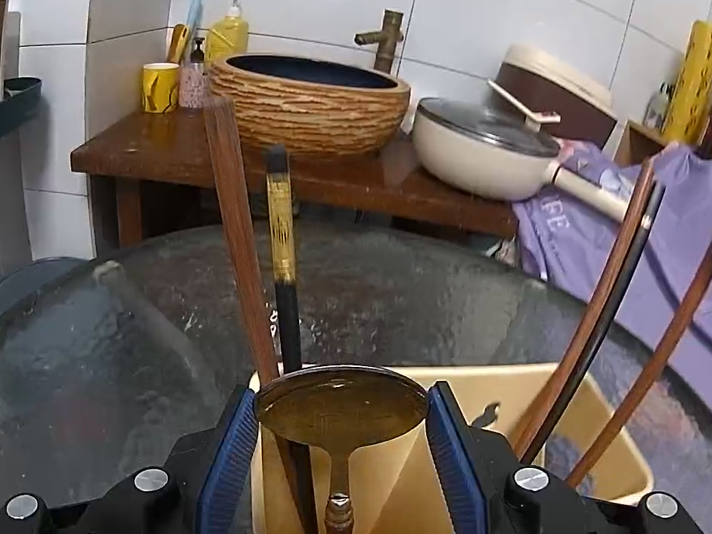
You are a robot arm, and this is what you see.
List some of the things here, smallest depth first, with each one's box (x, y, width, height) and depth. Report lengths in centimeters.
brown wooden chopstick: [204, 100, 111, 411]; 10.6 cm
black chopstick: [522, 180, 142, 282]; 17.1 cm
brown wooden chopstick: [512, 160, 142, 299]; 18.3 cm
white frying pan: [412, 82, 215, 142]; 71.3 cm
yellow cup: [142, 62, 38, 52]; 88.2 cm

